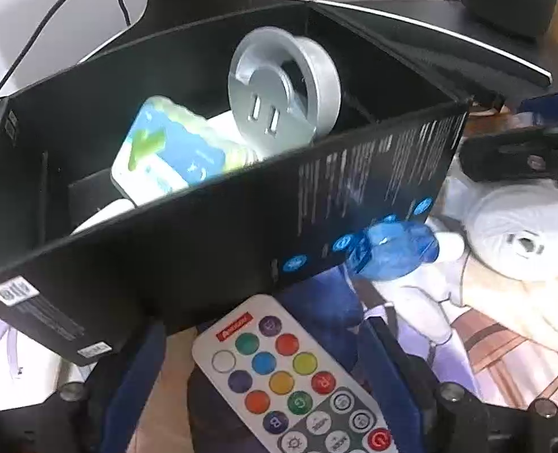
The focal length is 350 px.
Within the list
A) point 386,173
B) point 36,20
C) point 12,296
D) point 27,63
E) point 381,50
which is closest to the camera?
point 12,296

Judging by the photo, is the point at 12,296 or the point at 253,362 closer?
the point at 12,296

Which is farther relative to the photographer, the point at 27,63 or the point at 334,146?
the point at 27,63

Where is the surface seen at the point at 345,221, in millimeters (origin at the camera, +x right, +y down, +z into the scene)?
(24, -2, 125)

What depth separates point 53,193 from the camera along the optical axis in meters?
0.16

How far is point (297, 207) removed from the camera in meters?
0.11

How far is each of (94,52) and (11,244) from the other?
242 millimetres

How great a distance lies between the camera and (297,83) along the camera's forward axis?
0.433 ft

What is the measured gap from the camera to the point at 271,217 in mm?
104

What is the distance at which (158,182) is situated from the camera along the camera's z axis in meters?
0.15

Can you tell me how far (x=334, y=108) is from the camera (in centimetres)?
12.9

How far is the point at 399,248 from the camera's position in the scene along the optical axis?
13.2cm

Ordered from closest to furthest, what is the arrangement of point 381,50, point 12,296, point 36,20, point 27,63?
point 12,296 < point 381,50 < point 36,20 < point 27,63

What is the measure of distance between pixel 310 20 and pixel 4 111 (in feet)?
0.55

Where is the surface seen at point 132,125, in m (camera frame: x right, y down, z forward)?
(-0.082, -0.058, 0.179)

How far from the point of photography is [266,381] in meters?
0.12

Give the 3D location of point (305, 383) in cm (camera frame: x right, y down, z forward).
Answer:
(1.0, 5.7, 11.7)

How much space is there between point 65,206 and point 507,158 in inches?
8.37

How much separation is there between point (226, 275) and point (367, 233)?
0.06 metres

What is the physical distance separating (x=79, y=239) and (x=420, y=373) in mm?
92

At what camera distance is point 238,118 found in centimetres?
16.2

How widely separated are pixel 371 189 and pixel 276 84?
0.06 metres

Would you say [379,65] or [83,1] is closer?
[379,65]
